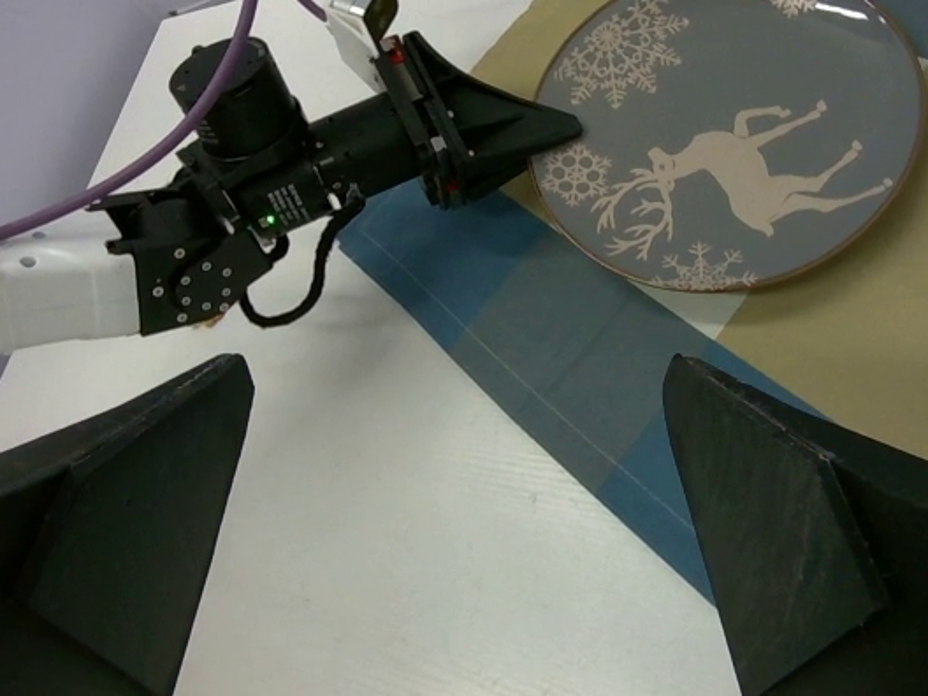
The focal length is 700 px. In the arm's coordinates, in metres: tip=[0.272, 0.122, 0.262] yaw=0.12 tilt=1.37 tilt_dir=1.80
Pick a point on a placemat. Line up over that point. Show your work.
Placemat: at (890, 340)
Going straight down, the gripper lands at: (704, 521)
Error right in the image ≈ 0.103 m
Error up in the image ≈ 0.078 m
Image right, in the arm's axes = (cos(yaw), sin(yaw)) = (cos(0.12), sin(0.12)) = (0.993, 0.120)
Image up, in the arm's axes = (-sin(yaw), cos(yaw)) = (-0.120, 0.993)
Move = error right × image right + error up × image up = 0.103 × (0.993, 0.120) + 0.078 × (-0.120, 0.993) = (0.093, 0.090) m
New position = tip + move = (0.272, 0.122) + (0.093, 0.090) = (0.365, 0.212) m
Length of the move = √(0.093² + 0.090²) = 0.129 m
Already lined up (within 0.02 m)? 0.129 ≥ 0.02, so no
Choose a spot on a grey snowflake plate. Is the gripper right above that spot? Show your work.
Grey snowflake plate: at (746, 97)
Going straight down, the gripper lands at: (704, 521)
Error right in the image ≈ 0.067 m
Error up in the image ≈ 0.232 m
Image right, in the arm's axes = (cos(yaw), sin(yaw)) = (cos(0.12), sin(0.12)) = (0.993, 0.120)
Image up, in the arm's axes = (-sin(yaw), cos(yaw)) = (-0.120, 0.993)
Move = error right × image right + error up × image up = 0.067 × (0.993, 0.120) + 0.232 × (-0.120, 0.993) = (0.039, 0.238) m
New position = tip + move = (0.272, 0.122) + (0.039, 0.238) = (0.311, 0.360) m
Length of the move = √(0.039² + 0.238²) = 0.241 m
Lined up (within 0.02 m)? 0.241 ≥ 0.02, so no
